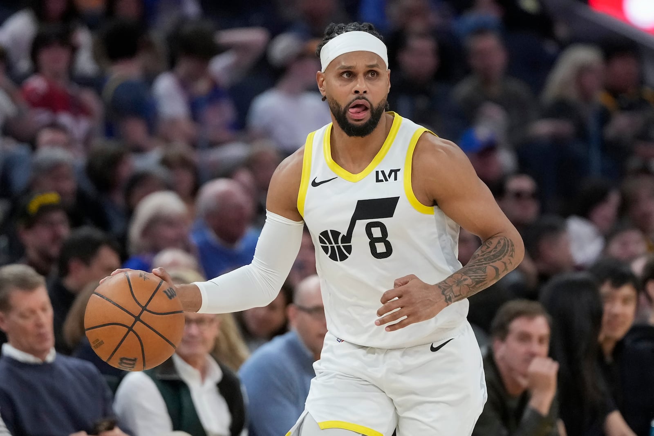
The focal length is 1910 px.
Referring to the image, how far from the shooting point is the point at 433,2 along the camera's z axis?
2539 centimetres

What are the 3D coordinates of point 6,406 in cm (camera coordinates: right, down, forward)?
(-160, 94, 955)

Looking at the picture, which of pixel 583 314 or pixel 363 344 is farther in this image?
pixel 583 314

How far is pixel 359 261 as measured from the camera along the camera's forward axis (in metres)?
7.66

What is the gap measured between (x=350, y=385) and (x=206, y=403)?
10.1ft

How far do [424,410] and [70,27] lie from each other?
11.6m

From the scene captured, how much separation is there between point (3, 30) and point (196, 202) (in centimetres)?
357

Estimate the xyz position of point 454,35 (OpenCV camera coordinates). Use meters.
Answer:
(1.59, -2.28, 23.86)

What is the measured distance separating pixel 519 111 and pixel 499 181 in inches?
124

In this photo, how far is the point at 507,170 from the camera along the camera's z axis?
2014 cm

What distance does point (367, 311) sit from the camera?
7.72m

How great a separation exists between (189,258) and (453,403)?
600 cm

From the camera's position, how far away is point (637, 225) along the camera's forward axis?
736 inches

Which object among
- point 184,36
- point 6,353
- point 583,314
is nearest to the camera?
point 6,353

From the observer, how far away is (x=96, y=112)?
1837 centimetres

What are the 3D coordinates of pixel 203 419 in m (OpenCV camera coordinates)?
(-0.68, 1.11, 10.53)

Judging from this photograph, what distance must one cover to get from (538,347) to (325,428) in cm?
410

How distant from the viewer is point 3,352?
989 centimetres

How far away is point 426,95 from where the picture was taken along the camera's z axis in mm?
21484

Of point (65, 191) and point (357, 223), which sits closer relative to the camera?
point (357, 223)

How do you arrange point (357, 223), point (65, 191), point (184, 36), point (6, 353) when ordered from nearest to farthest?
1. point (357, 223)
2. point (6, 353)
3. point (65, 191)
4. point (184, 36)

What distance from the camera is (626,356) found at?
42.4 ft

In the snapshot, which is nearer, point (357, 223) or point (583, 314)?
point (357, 223)
